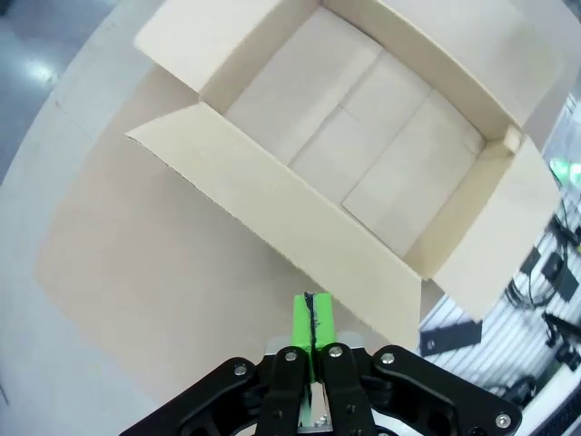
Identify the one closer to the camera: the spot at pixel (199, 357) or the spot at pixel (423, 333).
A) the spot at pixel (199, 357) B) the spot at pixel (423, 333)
A
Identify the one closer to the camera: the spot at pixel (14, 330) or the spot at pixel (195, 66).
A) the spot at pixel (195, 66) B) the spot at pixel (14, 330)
A
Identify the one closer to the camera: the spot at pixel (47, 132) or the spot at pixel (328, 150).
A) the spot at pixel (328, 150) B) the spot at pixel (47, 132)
A
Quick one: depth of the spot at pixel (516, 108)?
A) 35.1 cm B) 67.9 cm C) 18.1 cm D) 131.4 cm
A
